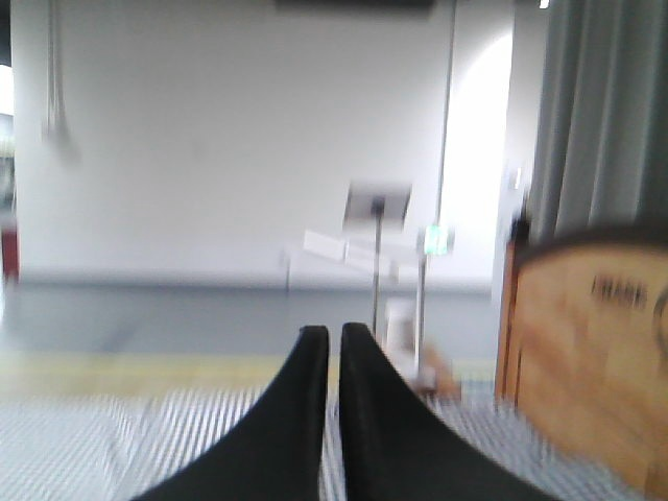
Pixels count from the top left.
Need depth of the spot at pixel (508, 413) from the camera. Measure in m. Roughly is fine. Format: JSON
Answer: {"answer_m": 1.47}
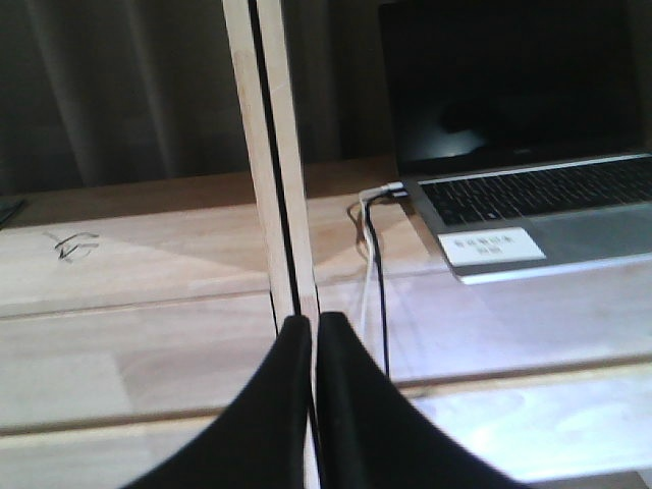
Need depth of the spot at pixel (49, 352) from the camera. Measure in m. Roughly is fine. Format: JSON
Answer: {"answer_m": 0.51}
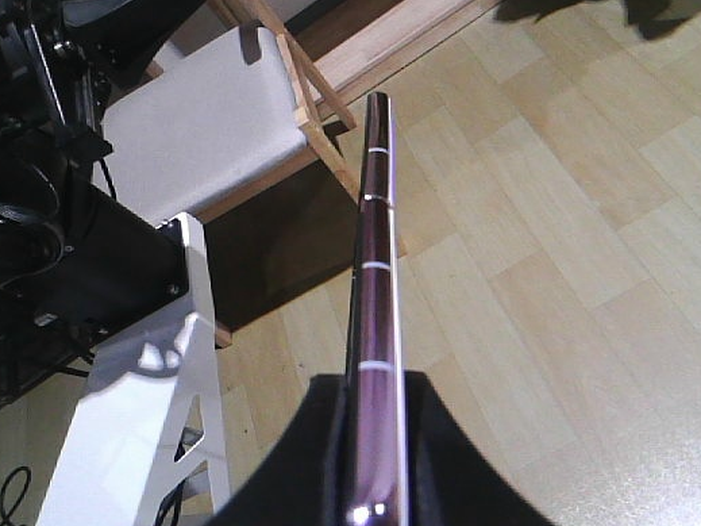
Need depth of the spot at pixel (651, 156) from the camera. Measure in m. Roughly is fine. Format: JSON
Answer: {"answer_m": 1.30}
